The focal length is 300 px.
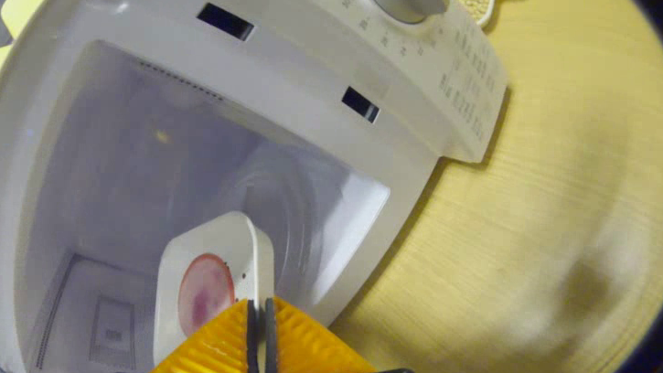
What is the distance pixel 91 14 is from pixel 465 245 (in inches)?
9.02

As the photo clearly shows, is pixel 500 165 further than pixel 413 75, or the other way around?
pixel 500 165

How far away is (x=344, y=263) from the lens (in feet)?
0.581

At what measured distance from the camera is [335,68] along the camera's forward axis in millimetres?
126

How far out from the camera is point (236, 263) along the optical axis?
0.501 feet

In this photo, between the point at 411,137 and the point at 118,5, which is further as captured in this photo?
the point at 411,137

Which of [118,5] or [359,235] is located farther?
[359,235]

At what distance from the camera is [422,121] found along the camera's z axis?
158 millimetres

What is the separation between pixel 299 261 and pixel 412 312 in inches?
3.61

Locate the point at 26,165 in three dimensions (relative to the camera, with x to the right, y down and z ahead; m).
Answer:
(-0.112, -0.010, 0.064)

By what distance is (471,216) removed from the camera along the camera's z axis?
0.174 metres

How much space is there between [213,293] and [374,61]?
0.168m

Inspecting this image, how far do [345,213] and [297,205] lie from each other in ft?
0.174

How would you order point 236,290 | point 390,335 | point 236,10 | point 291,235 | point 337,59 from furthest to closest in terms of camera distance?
point 291,235 → point 390,335 → point 236,290 → point 337,59 → point 236,10

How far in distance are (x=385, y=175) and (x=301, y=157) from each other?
102 mm

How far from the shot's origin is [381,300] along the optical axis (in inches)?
7.41

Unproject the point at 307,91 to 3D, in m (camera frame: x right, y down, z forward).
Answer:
(-0.009, -0.049, 0.129)

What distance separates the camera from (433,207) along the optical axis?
0.199 meters

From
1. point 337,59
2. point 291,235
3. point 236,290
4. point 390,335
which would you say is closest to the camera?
point 337,59

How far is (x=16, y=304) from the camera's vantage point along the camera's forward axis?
0.074 metres

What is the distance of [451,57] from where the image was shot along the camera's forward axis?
127mm

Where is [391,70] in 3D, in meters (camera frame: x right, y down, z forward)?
(0.030, -0.057, 0.120)

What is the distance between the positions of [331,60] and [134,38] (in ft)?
0.276
